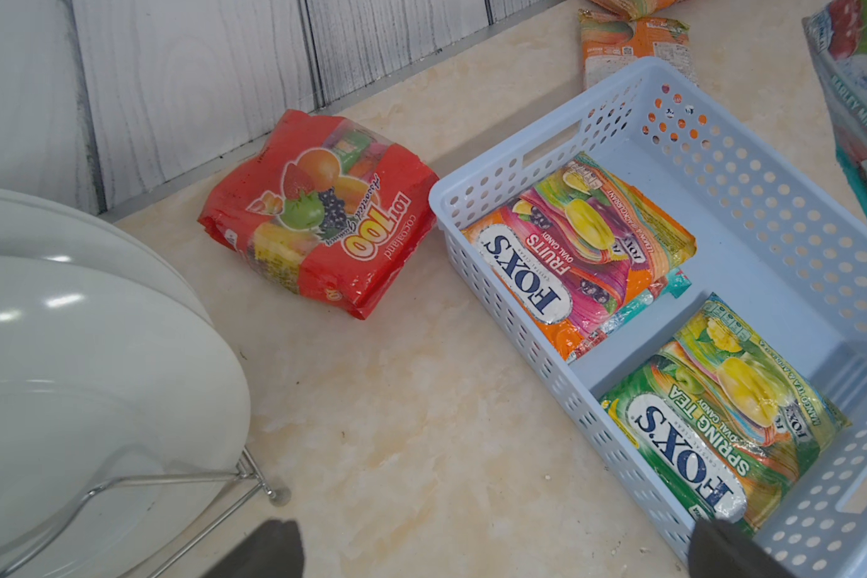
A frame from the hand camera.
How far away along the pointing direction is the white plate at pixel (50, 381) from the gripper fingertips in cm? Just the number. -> 7.6
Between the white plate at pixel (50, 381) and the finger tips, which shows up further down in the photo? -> the finger tips
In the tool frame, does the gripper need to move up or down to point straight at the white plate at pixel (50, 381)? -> down
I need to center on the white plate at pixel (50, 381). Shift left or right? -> left
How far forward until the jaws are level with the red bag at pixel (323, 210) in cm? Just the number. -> 26.4
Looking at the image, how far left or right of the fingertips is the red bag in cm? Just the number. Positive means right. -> -12.5
